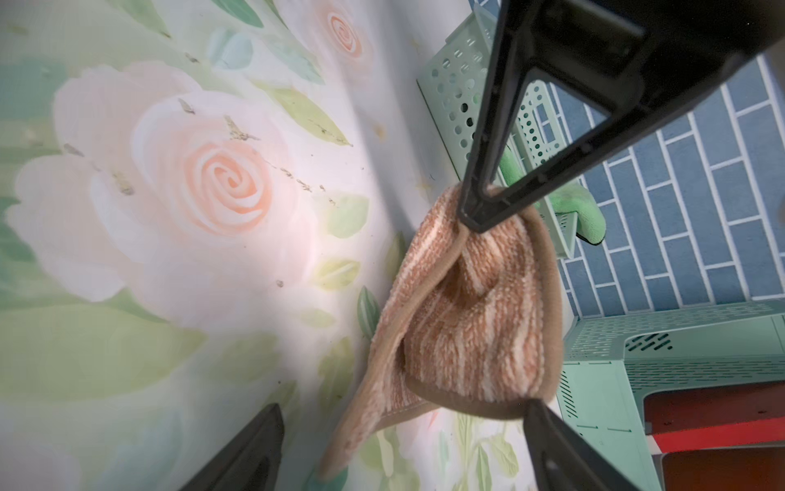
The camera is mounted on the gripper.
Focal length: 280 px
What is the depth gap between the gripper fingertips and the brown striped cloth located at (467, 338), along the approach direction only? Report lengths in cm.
3.3 cm along the approach axis.
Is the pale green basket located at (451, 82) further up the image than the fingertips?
Yes.
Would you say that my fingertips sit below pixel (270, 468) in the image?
No.
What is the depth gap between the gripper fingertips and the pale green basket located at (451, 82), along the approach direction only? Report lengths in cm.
26.9 cm along the approach axis.
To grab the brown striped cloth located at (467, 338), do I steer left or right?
Going by the photo, right.
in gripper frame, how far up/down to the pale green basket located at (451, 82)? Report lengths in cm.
Shift 10.8 cm up.
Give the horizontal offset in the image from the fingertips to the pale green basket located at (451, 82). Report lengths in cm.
That's 5.6 cm right.
